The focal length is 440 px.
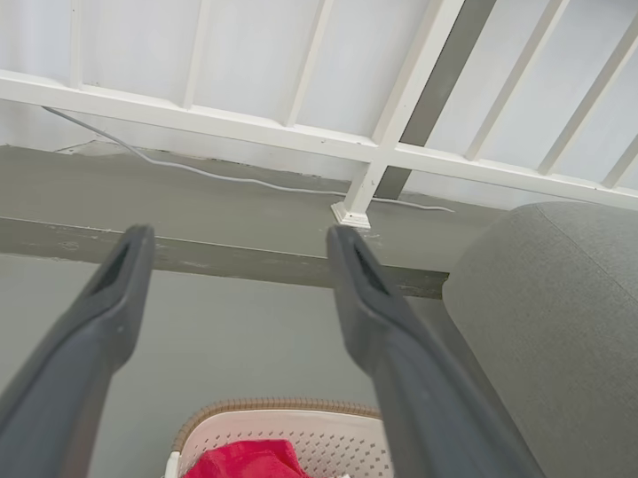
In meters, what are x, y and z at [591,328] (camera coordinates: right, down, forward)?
(0.294, 0.097, 0.544)

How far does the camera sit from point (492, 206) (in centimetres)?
125.8

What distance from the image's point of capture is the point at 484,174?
36.80 inches

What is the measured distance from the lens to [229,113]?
2.437ft

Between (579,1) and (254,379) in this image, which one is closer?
(254,379)

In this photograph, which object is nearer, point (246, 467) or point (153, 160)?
point (246, 467)

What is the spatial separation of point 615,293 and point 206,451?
476 millimetres

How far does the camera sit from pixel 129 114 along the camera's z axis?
67.0cm

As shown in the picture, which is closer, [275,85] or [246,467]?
[246,467]

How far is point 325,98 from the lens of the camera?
3.302 ft

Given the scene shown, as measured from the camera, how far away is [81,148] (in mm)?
811

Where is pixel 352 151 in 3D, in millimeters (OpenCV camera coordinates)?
(60, -164, 829)

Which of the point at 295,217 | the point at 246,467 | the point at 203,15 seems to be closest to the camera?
the point at 246,467

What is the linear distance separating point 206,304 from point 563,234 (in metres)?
0.51

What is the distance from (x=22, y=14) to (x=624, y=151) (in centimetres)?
121.8

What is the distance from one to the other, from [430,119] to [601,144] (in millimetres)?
372

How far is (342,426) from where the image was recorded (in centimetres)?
49.1

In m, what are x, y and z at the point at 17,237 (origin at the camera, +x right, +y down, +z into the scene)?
(-0.477, 0.000, 0.612)

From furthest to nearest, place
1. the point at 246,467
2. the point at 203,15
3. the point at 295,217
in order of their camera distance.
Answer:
the point at 295,217, the point at 203,15, the point at 246,467

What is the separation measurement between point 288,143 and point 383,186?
37.6 centimetres

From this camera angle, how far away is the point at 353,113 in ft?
3.44

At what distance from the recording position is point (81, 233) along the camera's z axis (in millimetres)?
640

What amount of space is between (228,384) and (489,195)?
0.90 m
